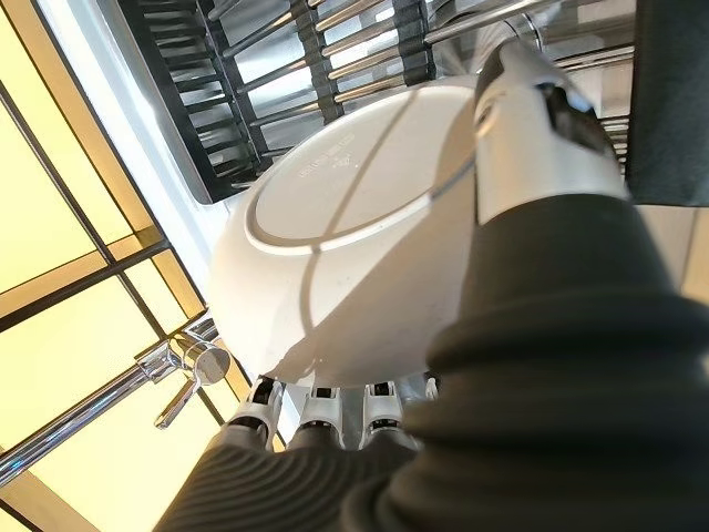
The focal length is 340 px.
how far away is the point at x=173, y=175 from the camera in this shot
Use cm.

35 cm

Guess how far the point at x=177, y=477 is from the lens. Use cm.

49 cm

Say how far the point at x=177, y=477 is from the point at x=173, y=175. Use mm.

427 mm

